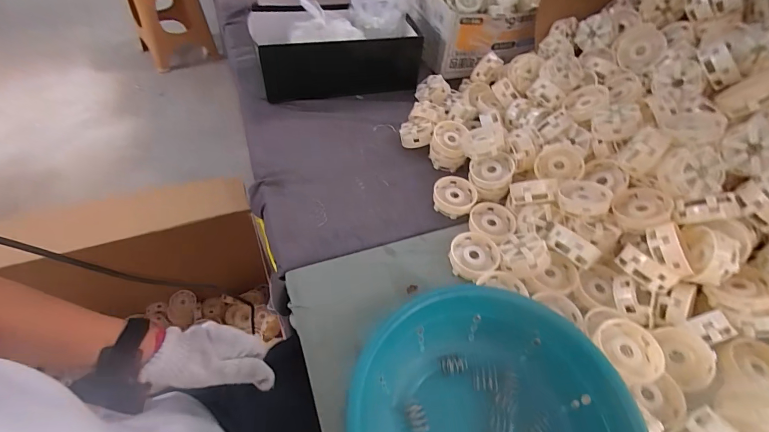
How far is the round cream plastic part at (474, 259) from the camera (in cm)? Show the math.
Edges: (448, 255), (500, 255)
Physical span ≈ 7.4 cm
Span in the image = 500 - 448 = 52 px
Focal length ≈ 360 px
Depth = focal length · physical span / span in the image = 360 · 7.4 / 52 = 51.2 cm
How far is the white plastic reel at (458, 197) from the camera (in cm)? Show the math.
Edges: (432, 197), (478, 197)
Physical span ≈ 7.2 cm
Span in the image = 478 - 432 = 46 px
Depth = focal length · physical span / span in the image = 360 · 7.2 / 46 = 56.3 cm
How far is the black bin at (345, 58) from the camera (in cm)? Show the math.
Edges: (256, 54), (422, 54)
Physical span ≈ 36.4 cm
Span in the image = 422 - 256 = 166 px
Depth = focal length · physical span / span in the image = 360 · 36.4 / 166 = 78.9 cm
